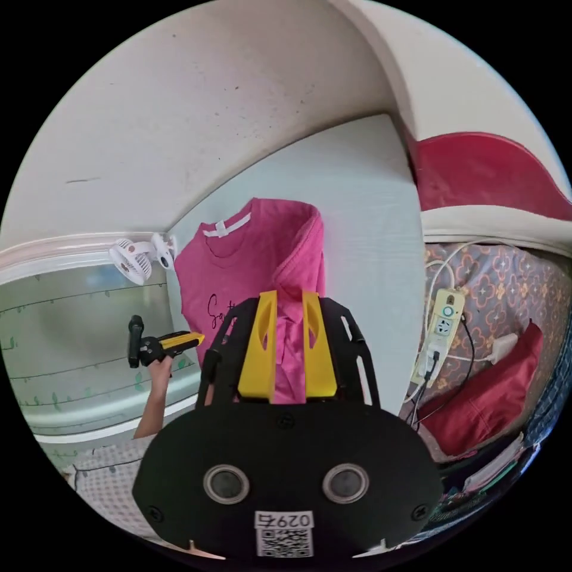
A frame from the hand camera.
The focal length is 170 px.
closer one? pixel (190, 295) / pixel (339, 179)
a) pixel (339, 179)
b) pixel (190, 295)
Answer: a
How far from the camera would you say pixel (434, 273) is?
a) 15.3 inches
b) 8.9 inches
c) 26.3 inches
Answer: a
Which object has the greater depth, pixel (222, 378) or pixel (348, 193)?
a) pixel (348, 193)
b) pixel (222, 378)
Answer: a
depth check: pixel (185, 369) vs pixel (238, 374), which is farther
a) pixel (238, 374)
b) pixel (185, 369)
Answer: b
